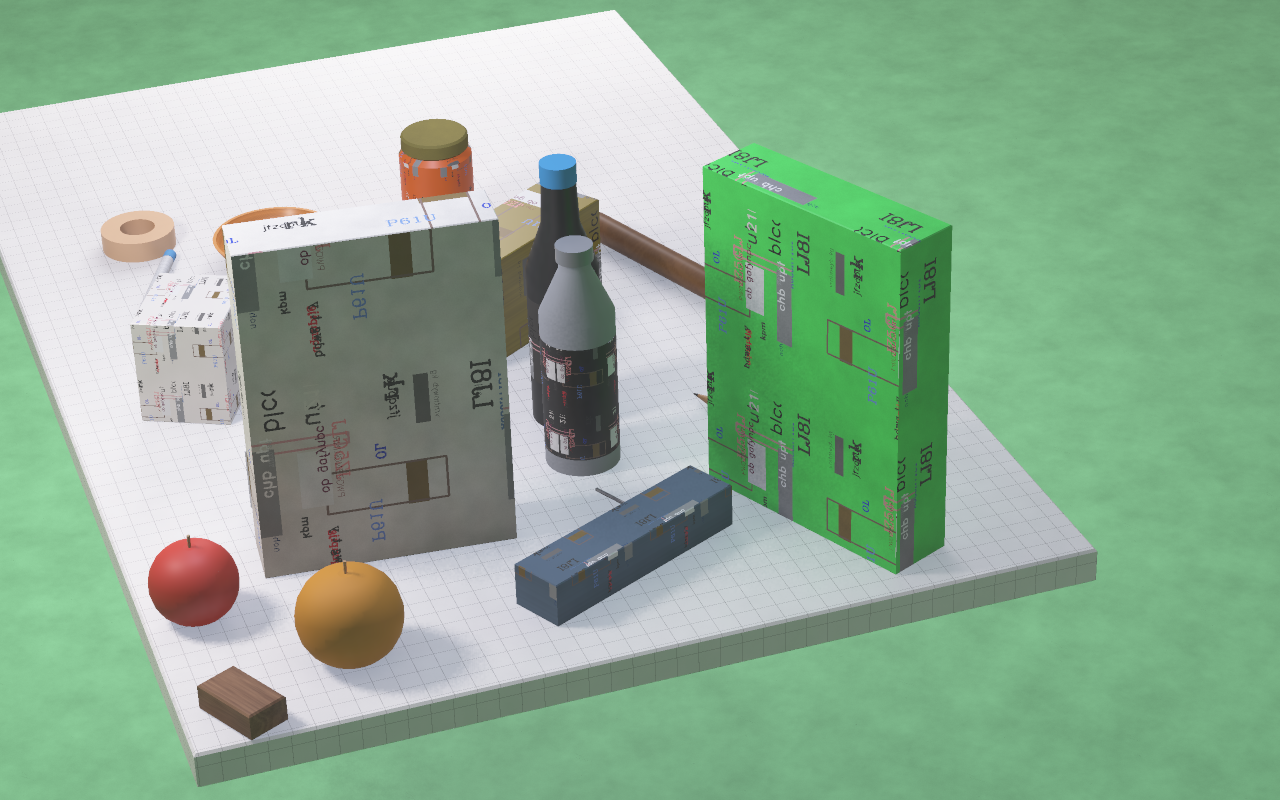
The Euclidean distance from the block located at 242,702 to the box located at 828,353 measures 0.50 m.
The box located at 828,353 sits 2.34 m from the camera.
The block located at 242,702 has a depth from the camera of 2.22 m.
